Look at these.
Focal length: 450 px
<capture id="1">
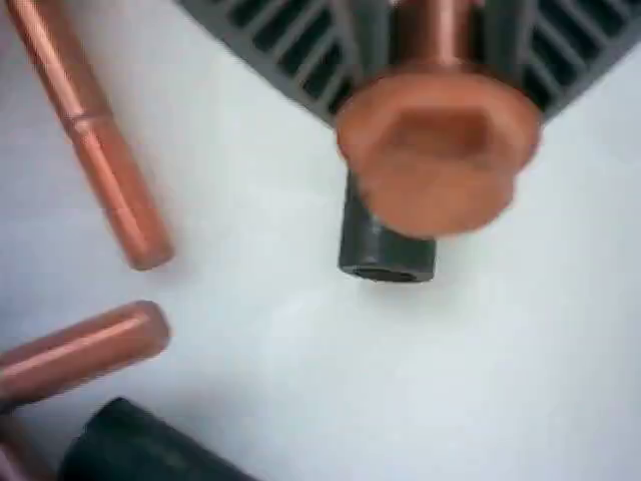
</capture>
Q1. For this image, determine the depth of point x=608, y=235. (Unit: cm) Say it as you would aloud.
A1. twenty centimetres

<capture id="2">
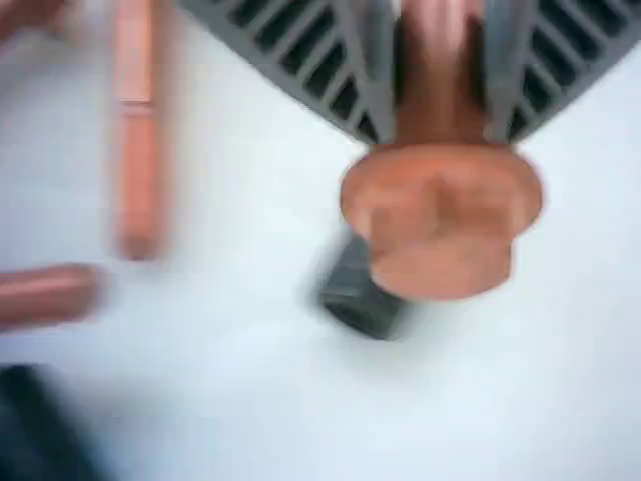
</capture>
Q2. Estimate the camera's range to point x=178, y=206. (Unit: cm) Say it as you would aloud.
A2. twenty centimetres

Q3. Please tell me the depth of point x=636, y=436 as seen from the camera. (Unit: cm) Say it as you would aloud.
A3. twenty-six centimetres

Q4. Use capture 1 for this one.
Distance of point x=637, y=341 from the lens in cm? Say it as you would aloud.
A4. twenty-one centimetres

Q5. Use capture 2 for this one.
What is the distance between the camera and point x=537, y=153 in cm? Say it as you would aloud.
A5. nineteen centimetres

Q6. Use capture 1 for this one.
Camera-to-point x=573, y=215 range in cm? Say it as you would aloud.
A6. twenty centimetres

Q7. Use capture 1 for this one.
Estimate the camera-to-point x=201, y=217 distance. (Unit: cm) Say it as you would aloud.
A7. twenty centimetres

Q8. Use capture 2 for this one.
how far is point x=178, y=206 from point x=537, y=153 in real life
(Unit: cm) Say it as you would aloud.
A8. fifteen centimetres

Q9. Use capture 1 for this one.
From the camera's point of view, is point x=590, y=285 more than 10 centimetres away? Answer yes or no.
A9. yes

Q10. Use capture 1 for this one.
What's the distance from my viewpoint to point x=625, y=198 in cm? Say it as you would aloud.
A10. twenty centimetres

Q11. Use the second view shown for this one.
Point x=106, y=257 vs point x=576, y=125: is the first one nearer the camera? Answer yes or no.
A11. no

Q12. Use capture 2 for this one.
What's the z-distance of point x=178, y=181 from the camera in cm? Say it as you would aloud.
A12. nineteen centimetres

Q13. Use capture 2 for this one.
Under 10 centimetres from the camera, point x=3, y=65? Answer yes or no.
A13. no

